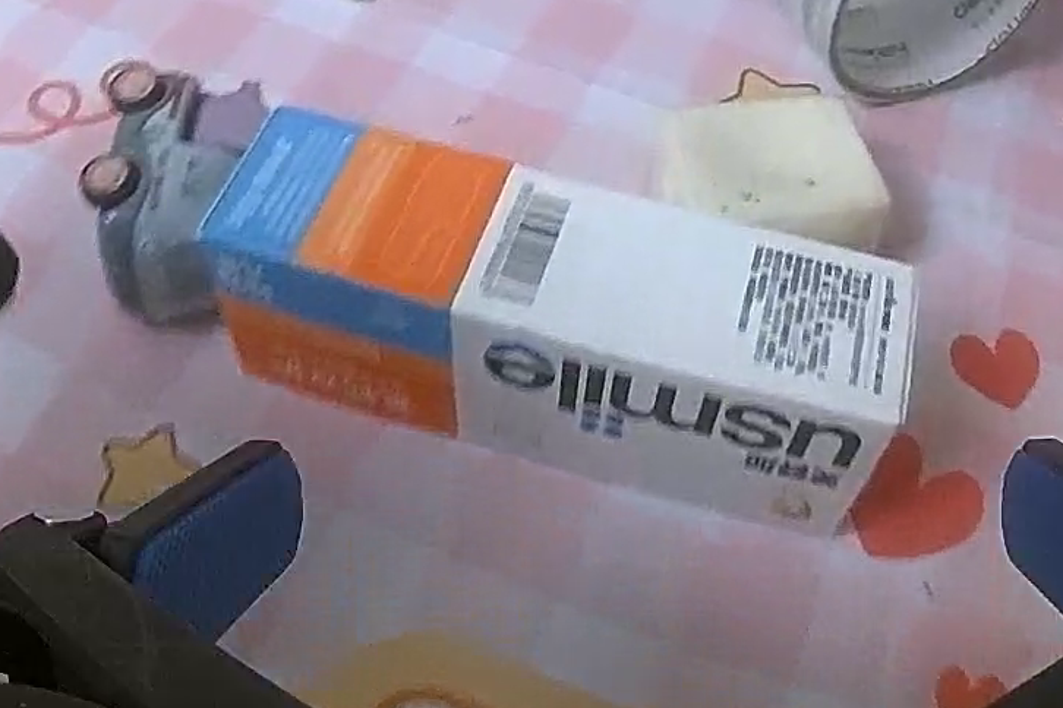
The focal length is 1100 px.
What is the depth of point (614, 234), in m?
0.221
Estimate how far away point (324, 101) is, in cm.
30.9
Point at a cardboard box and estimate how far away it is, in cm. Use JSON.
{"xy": [409, 281], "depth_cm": 20.9}
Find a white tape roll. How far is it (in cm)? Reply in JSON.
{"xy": [898, 31], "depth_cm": 34.9}
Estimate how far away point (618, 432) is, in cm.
22.3
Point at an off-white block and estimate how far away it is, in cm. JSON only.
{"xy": [792, 163], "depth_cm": 27.3}
